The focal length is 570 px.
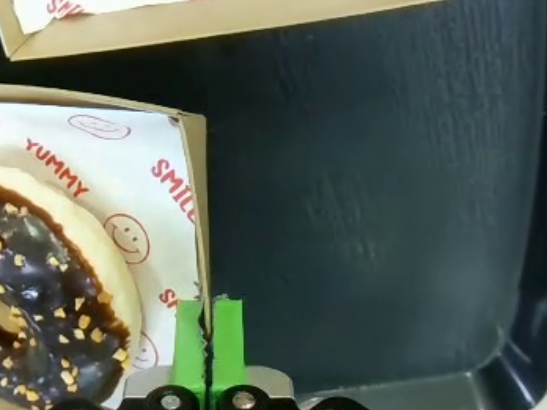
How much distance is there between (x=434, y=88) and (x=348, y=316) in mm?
105

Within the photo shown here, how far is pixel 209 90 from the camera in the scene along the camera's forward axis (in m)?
0.196

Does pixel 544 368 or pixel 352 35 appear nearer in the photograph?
pixel 352 35

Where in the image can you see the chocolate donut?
(10, 286)

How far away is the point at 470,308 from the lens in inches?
9.90

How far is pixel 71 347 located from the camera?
0.468 ft

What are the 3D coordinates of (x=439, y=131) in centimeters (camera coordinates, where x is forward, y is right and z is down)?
(20.9, 6.3, -2.7)

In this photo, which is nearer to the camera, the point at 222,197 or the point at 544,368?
the point at 222,197

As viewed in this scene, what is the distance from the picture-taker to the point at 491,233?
233 millimetres

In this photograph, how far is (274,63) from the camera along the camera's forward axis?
0.635 feet

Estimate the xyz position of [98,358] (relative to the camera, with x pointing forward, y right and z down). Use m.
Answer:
(0.144, -0.046, 0.042)

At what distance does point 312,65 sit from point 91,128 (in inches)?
3.55

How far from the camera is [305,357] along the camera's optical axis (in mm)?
258

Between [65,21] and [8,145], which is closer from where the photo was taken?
[8,145]

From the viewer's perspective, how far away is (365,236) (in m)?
0.228

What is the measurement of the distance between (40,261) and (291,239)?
0.115 meters

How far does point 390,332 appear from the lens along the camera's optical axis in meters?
0.254

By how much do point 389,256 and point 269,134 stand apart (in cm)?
7.4
